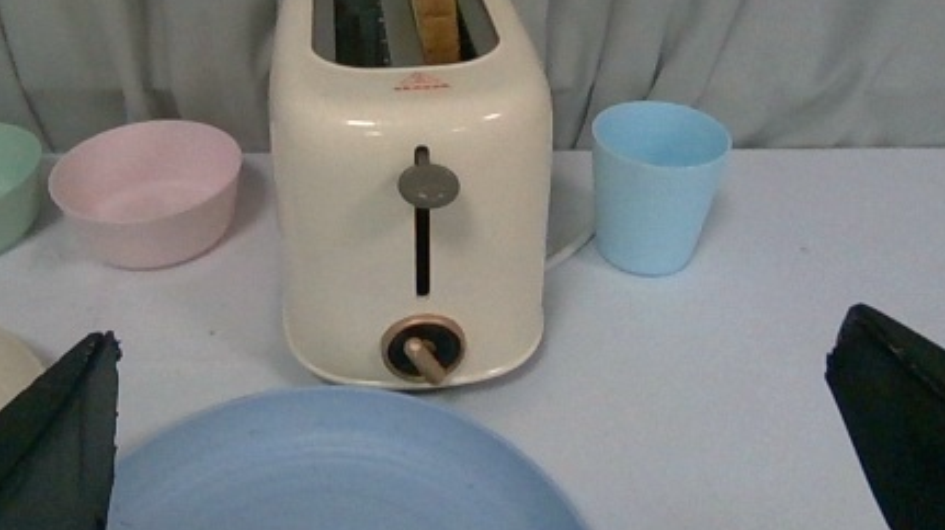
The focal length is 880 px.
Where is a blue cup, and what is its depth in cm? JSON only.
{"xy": [658, 196], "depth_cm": 48.0}
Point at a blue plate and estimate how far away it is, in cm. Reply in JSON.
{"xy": [316, 520], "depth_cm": 36.9}
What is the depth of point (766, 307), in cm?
49.2
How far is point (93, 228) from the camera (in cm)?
50.9
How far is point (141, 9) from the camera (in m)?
0.576
